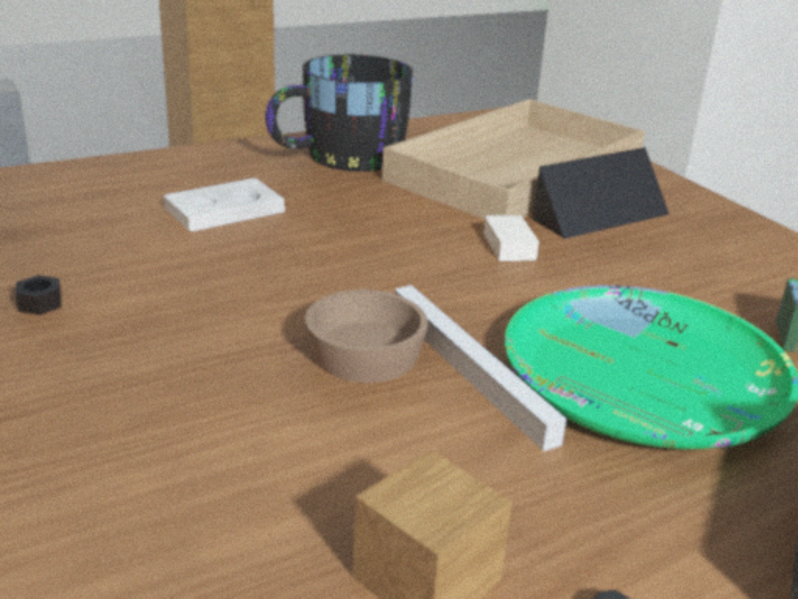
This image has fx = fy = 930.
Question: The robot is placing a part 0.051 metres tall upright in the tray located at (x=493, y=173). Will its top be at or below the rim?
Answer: no

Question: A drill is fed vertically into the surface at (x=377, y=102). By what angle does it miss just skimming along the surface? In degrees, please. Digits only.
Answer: 1

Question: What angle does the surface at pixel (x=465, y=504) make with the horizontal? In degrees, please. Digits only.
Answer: 0

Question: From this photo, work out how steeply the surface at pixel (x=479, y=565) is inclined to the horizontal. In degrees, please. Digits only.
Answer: 90

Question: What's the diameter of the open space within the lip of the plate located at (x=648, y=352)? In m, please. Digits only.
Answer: 0.159

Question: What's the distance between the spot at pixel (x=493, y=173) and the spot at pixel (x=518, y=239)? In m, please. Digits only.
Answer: 0.161

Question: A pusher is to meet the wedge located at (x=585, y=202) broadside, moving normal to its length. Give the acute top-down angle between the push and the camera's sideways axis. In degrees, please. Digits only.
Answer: 57

